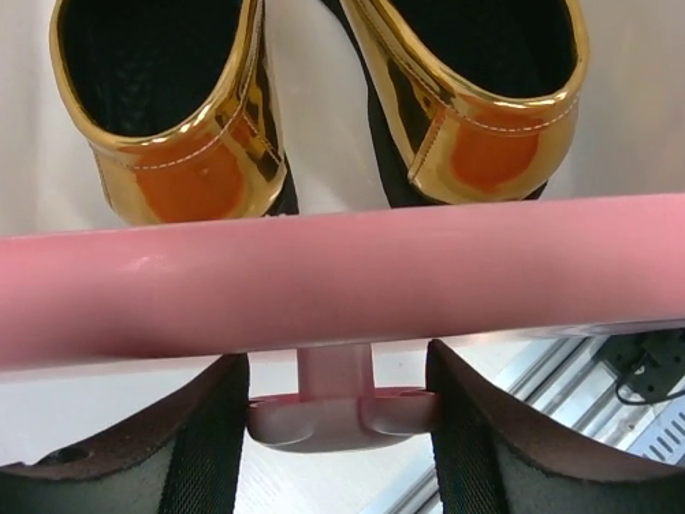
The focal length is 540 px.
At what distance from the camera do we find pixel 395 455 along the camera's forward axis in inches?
19.10

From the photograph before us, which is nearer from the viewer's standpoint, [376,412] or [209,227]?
[209,227]

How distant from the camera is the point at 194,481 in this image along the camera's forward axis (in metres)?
0.087

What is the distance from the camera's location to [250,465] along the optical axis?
48.1 centimetres

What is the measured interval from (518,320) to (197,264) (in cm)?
6.3

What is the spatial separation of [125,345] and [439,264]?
0.202 ft

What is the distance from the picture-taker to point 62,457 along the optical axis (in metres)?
0.074

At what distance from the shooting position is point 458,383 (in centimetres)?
10.8

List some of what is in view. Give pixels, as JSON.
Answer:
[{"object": "gold heels", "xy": [177, 105]}]

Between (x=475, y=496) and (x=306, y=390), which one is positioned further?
(x=306, y=390)

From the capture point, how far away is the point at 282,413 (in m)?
0.124

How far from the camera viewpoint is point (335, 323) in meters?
0.102

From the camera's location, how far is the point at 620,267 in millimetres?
105

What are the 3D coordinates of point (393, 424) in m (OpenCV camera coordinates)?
(0.012, 0.038, 0.120)

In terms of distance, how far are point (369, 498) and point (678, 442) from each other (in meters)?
0.293

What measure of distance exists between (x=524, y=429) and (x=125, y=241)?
7.8 cm

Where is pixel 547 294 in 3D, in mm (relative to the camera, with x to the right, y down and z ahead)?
(40, 7, 104)

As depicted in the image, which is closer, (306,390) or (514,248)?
(514,248)
